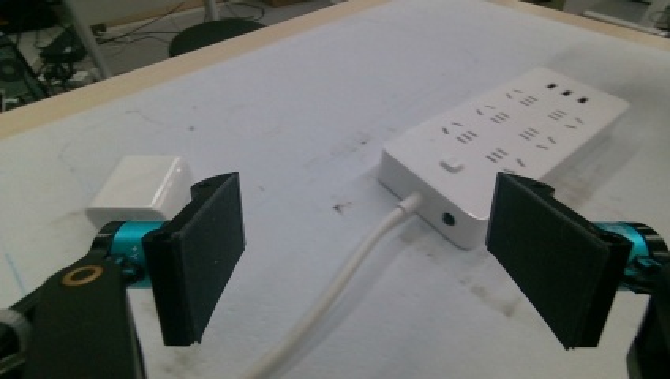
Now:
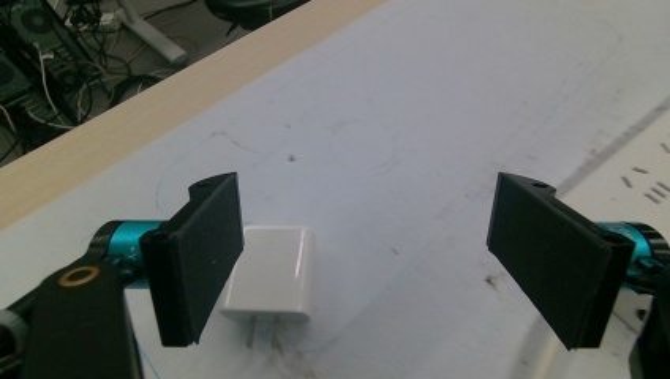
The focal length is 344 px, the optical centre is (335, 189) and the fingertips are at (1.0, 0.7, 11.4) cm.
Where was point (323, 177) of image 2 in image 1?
[214, 140]
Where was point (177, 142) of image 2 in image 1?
[95, 117]
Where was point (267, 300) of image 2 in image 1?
[127, 201]
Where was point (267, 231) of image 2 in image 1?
[144, 160]
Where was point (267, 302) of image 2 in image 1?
[127, 202]
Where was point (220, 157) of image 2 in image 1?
[129, 126]
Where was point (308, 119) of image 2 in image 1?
[213, 103]
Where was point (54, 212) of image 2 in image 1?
out of view
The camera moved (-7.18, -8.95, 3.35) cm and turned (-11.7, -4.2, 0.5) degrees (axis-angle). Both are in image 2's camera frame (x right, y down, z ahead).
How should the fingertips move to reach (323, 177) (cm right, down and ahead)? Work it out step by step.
Match in image 1: (214, 140)
Lens distortion: small
Corrected for the turn = (214, 140) rotated by (11.7, 4.2, -0.5) degrees = (236, 68)
Disparity in y = 68 − 177 = -109 px
Pixels from centre = 68 − 189 = -121 px
Depth = (focal length × move down − pixels from centre × move ahead) / disparity = (344 × (-8.95) − (-121) × 3.35) / (-109) = (-3078.8 − (-405.35)) / (-109) = -2673.45 / (-109) = 24.5 cm
Right of the camera = (x − centre x) × depth / focal length = (323 − 335) × 24.5 / 344 = -0.9 cm
Down from the camera = (y − centre y) × depth / focal length = (177 − 189) × 24.5 / 344 = -0.9 cm
From the fingertips = (right, down, depth) − fingertips = (-0.9, -0.9, 24.5) − (1.0, 0.7, 11.4) = (-1.9, -1.6, 13.1) cm
Would the fingertips close on that exact spot? no
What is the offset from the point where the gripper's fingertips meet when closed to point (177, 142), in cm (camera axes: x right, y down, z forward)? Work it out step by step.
Match in image 1: (95, 117)
Lens distortion: small
Corrected for the turn = (95, 117) rotated by (11.7, 4.2, -0.5) degrees = (116, 47)
Disparity in y = 47 − 142 = -95 px
Pixels from centre = 47 − 189 = -142 px
Depth = (focal length × move down − pixels from centre × move ahead) / disparity = (344 × (-8.95) − (-142) × 3.35) / (-95) = (-3078.8 − (-475.7)) / (-95) = -2603.1 / (-95) = 27.4 cm
Right of the camera = (x − centre x) × depth / focal length = (177 − 335) × 27.4 / 344 = -12.6 cm
Down from the camera = (y − centre y) × depth / focal length = (142 − 189) × 27.4 / 344 = -3.7 cm
From the fingertips = (right, down, depth) − fingertips = (-12.6, -3.7, 27.4) − (1.0, 0.7, 11.4) = (-13.6, -4.4, 16.0) cm
Would the fingertips close on that exact spot? no
